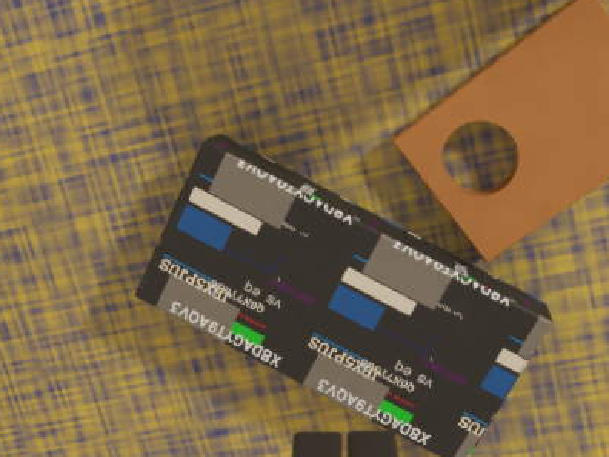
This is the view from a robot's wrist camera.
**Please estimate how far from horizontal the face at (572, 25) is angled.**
about 0 deg

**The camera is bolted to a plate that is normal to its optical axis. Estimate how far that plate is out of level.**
about 18 deg

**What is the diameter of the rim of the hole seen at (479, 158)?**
about 22 mm

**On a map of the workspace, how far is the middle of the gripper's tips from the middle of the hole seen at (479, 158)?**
about 41 mm

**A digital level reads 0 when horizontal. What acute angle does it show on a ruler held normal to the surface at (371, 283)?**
about 90 deg

